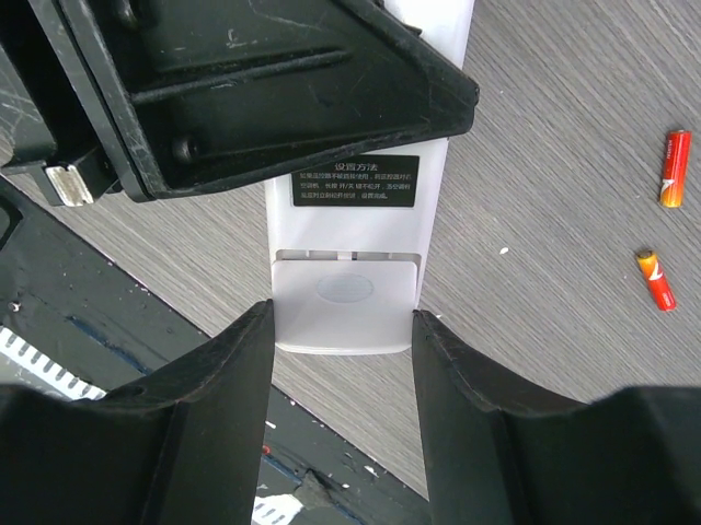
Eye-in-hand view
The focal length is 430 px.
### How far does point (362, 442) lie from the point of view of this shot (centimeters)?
34.2

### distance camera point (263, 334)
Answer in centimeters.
11.9

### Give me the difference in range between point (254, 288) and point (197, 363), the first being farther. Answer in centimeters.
20.6

